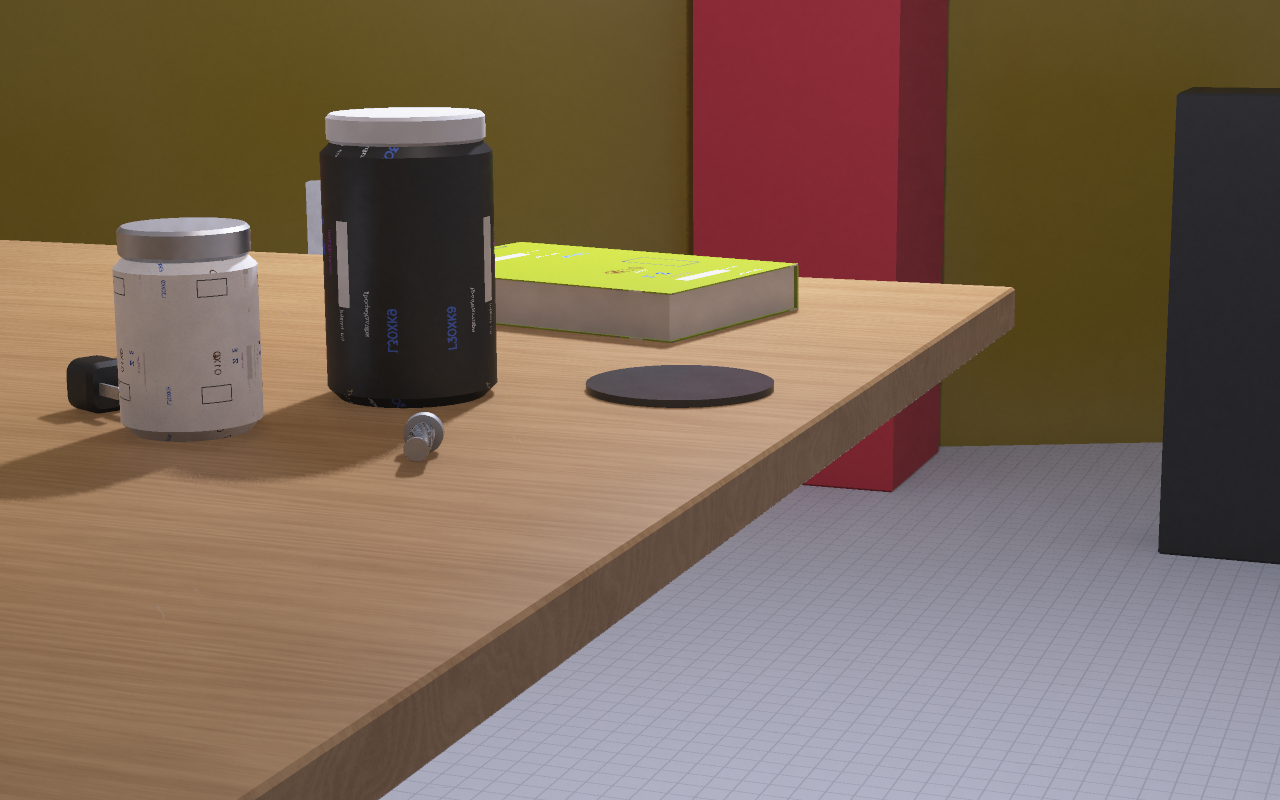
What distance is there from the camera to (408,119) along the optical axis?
1.095 meters

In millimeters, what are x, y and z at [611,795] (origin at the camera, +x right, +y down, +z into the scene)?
(-31, 433, 2391)

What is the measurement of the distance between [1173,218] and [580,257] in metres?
1.966

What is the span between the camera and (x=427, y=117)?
1098 mm

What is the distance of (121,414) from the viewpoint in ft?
3.483

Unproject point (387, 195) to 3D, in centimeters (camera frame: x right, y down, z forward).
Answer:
(-12.7, -10.3, 109.8)

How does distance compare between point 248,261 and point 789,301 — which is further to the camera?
point 789,301

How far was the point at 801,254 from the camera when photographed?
3.723m

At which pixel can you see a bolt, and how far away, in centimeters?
[422, 436], 98.9 centimeters

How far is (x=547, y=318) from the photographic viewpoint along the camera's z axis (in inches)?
53.64

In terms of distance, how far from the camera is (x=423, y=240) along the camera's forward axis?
43.45 inches

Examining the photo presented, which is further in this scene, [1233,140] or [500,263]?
[1233,140]

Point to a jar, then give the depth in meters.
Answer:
[187,329], 1.033 meters

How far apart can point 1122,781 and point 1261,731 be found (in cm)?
25.3

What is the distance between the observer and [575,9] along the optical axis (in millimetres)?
3901

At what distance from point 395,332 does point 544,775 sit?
1.415 metres

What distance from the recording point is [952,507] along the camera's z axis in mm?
3642

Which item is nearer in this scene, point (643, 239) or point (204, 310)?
point (204, 310)

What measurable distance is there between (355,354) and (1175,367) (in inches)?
92.97
